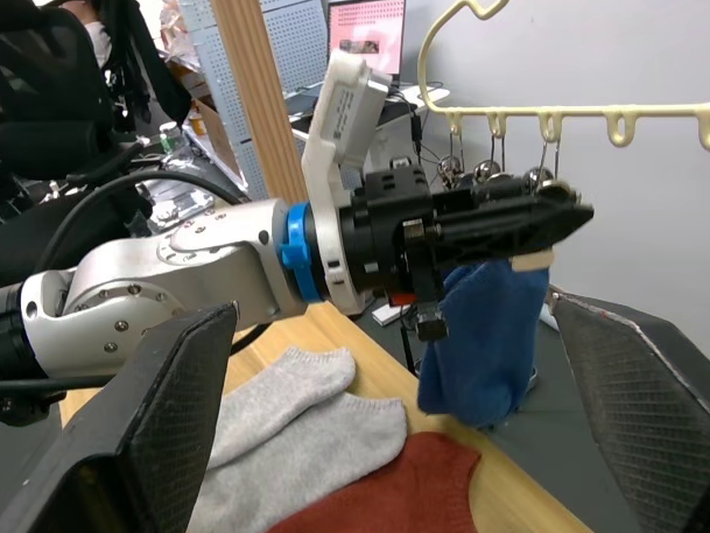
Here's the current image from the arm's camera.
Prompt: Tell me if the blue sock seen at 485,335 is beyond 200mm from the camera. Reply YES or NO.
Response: YES.

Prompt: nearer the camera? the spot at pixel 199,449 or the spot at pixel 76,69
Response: The spot at pixel 199,449.

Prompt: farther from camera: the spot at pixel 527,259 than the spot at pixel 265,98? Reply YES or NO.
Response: NO.

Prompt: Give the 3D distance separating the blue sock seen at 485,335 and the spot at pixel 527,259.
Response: Roughly 110mm.

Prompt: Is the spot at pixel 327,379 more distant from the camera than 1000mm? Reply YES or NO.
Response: NO.

